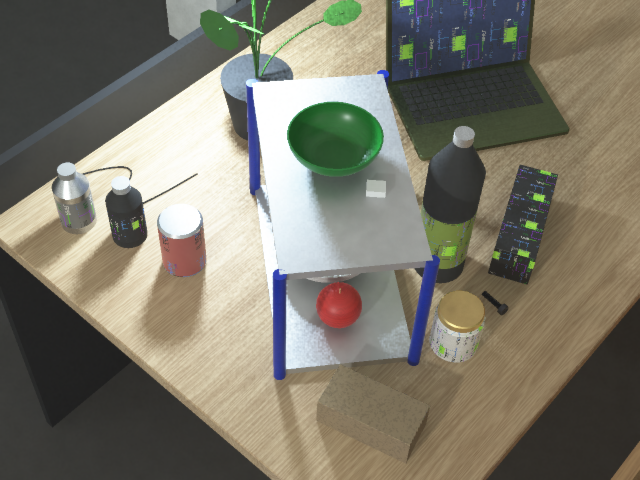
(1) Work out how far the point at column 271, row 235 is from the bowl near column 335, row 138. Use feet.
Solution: about 0.9 ft
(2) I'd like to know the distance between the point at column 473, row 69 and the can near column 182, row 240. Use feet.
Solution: about 2.5 ft
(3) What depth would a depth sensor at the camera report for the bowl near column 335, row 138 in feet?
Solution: about 4.9 ft
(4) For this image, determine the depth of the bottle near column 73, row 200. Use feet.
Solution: about 5.4 ft
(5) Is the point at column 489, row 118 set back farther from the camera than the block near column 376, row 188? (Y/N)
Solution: Y
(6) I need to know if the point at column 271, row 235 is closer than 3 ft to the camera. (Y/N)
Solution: N
